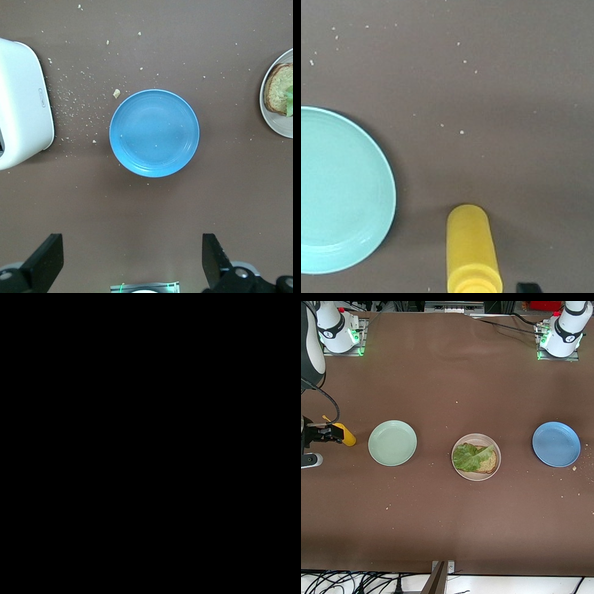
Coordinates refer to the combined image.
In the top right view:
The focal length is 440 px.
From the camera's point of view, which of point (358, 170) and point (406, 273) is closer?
point (358, 170)

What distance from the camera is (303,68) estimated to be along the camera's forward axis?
1.528 feet

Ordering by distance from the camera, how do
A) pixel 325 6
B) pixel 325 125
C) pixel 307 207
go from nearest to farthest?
1. pixel 325 6
2. pixel 325 125
3. pixel 307 207

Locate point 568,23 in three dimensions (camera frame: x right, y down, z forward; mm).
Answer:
(122, -125, 453)

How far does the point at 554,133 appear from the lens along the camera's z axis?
48.7cm

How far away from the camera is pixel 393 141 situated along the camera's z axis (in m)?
0.490

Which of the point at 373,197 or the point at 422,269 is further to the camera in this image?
the point at 422,269

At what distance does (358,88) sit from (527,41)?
0.184 metres

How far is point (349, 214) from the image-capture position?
0.511m

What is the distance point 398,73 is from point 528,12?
147 millimetres

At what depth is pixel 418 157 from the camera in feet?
1.627

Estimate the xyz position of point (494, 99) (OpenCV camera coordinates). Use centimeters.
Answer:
(4.9, -5.0, 47.7)

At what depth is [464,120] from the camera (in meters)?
0.484

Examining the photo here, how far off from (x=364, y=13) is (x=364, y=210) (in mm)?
220

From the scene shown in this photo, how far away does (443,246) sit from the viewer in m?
0.529

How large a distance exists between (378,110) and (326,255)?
0.184m

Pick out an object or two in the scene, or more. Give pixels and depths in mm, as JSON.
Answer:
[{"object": "yellow squeeze bottle", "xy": [468, 253], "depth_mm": 396}]

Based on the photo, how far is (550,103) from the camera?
0.478m
